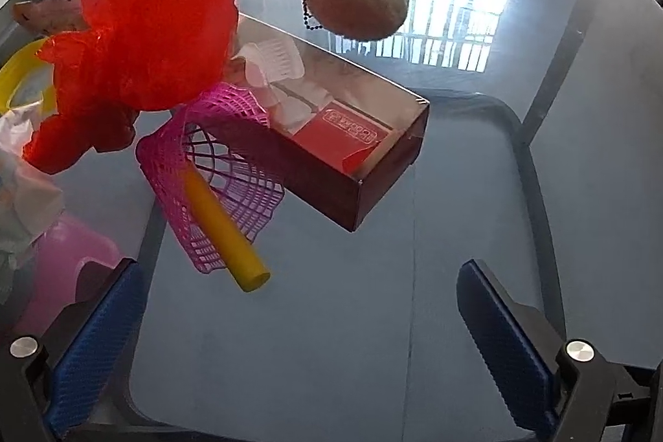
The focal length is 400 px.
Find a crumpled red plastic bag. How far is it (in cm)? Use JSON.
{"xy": [156, 14], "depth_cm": 11.2}
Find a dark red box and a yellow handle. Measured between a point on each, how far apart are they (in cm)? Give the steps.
Dark red box: pixel (337, 143), depth: about 14.5 cm
Yellow handle: pixel (226, 236), depth: about 14.9 cm
Offset in the image plane: about 5.4 cm
Depth offset = 14.9 - 14.5 = 0.4 cm
Distance = sqrt(offset in the image plane^2 + depth offset^2) = sqrt(5.4^2 + 0.4^2) = 5.4 cm
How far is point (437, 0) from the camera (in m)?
0.273
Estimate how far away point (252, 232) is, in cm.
16.0
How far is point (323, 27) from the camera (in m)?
0.235
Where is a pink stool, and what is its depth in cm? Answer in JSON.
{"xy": [65, 273], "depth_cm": 16.0}
